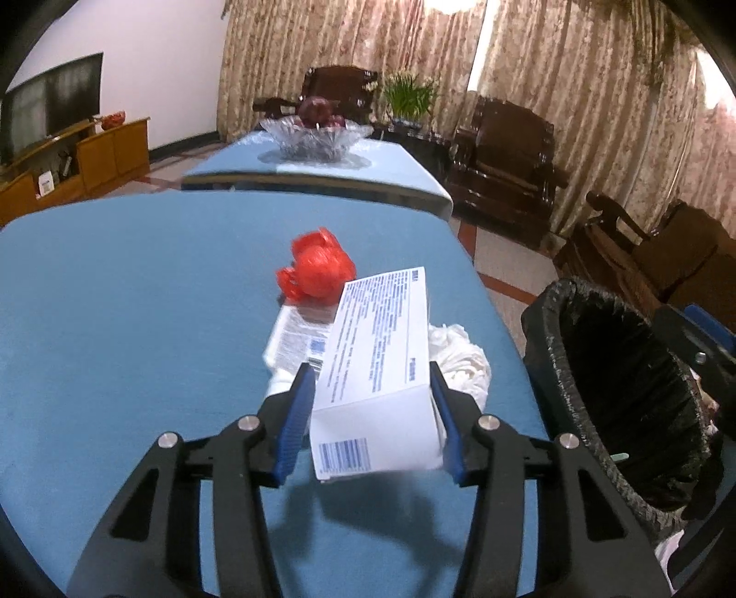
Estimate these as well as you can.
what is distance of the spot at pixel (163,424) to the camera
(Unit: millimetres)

129

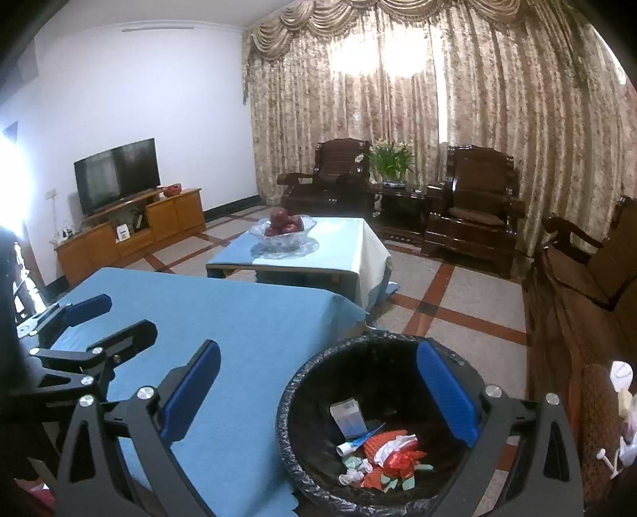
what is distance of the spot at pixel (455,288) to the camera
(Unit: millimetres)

1491

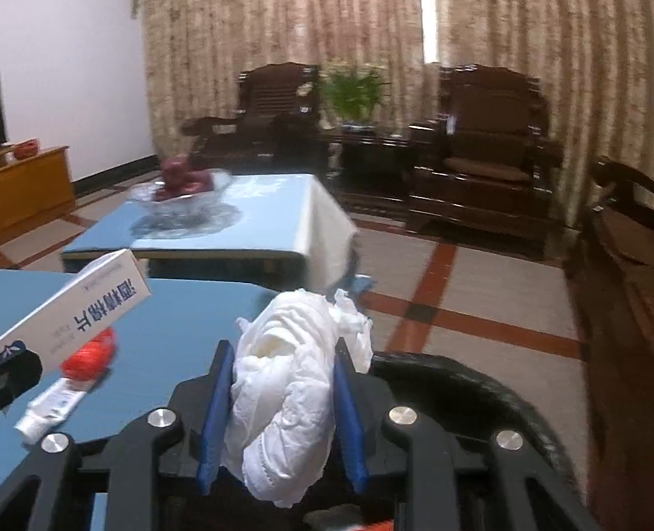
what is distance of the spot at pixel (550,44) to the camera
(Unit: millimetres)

1774

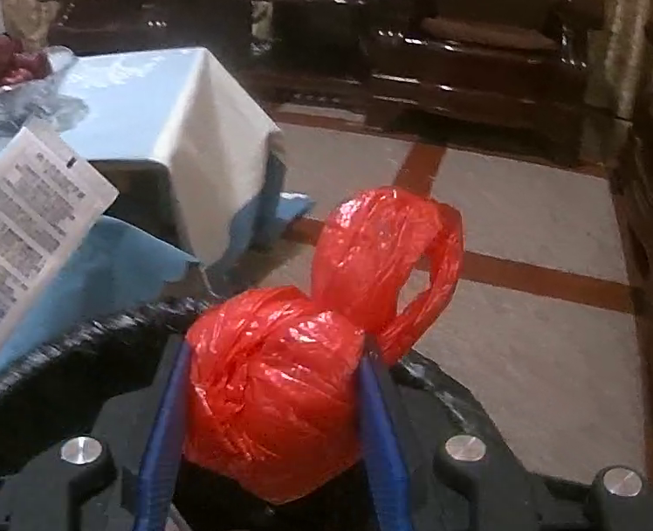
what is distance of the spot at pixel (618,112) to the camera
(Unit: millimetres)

2249

